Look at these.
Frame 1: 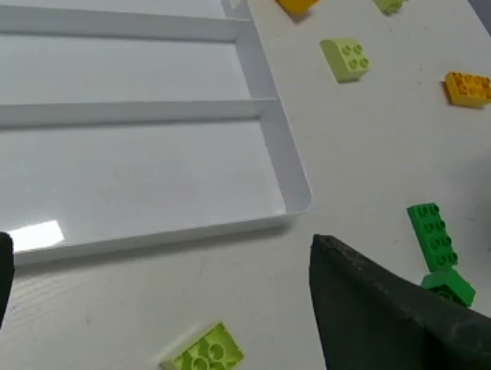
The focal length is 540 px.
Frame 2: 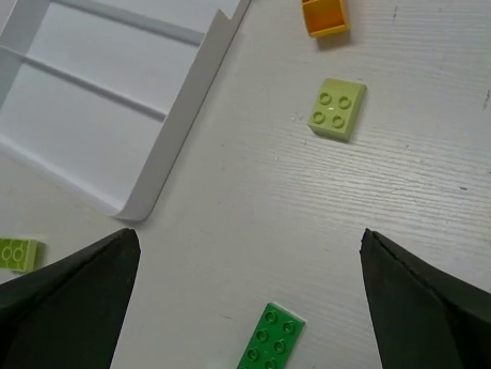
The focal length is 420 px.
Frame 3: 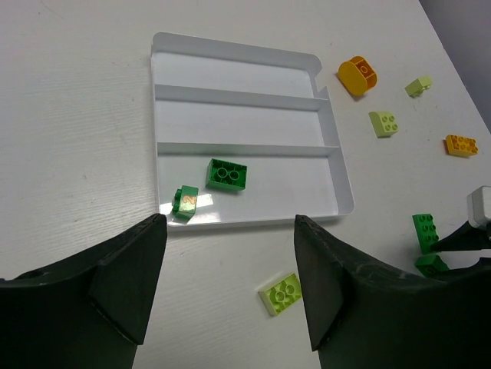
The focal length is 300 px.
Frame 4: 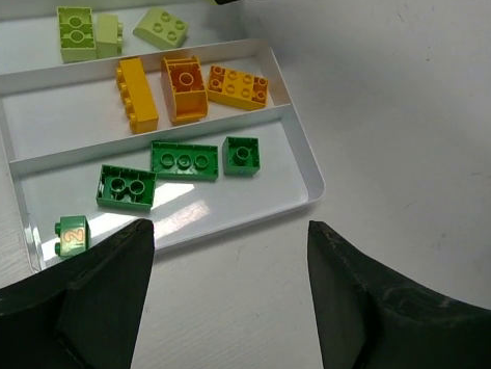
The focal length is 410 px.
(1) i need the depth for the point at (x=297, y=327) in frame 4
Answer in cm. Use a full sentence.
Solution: The photo places the point at (x=297, y=327) in frame 4 at a depth of 38cm.
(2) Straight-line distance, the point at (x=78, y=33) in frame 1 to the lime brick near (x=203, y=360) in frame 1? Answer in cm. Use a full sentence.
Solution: Taking depth into account, the point at (x=78, y=33) in frame 1 and the lime brick near (x=203, y=360) in frame 1 are 27cm apart.
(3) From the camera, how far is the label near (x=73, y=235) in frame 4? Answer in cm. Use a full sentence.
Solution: The label near (x=73, y=235) in frame 4 is at a depth of 32cm.
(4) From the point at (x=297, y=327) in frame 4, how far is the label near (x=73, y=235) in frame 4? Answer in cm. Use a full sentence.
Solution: A straight line from the point at (x=297, y=327) in frame 4 to the label near (x=73, y=235) in frame 4 would be 22cm long.
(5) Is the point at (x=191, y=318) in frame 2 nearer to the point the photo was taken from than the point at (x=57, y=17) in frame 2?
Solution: yes
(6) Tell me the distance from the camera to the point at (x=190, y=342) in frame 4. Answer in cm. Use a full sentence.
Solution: As far as I can tell, the point at (x=190, y=342) in frame 4 is 35cm from the camera.
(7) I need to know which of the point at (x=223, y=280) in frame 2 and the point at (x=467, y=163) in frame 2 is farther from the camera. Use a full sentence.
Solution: Measured from the camera, the farther of the point at (x=223, y=280) in frame 2 and the point at (x=467, y=163) in frame 2 is the point at (x=223, y=280) in frame 2.
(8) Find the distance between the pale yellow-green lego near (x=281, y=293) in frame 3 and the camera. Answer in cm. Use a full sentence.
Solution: The pale yellow-green lego near (x=281, y=293) in frame 3 has a depth from the camera of 36cm.
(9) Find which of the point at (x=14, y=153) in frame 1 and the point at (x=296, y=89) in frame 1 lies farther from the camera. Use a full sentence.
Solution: Of the two, the point at (x=14, y=153) in frame 1 and the point at (x=296, y=89) in frame 1, the farther is the point at (x=296, y=89) in frame 1.
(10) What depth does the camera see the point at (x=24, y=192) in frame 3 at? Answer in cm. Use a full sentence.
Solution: The camera's distance to the point at (x=24, y=192) in frame 3 comes out to 32cm.
